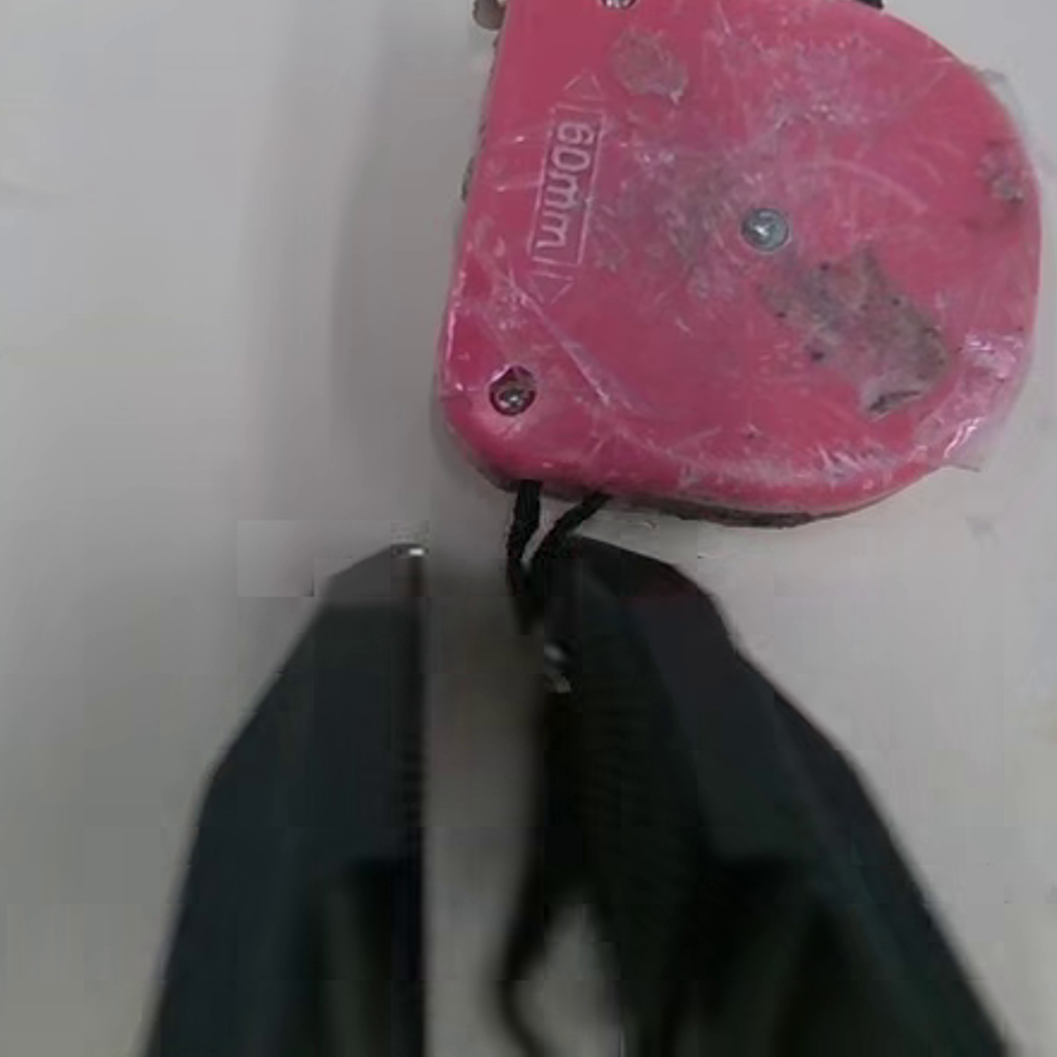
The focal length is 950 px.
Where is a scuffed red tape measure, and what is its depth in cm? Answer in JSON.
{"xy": [751, 264], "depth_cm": 9.9}
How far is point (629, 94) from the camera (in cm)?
10.3
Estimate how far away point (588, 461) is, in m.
0.094
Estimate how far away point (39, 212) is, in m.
0.123
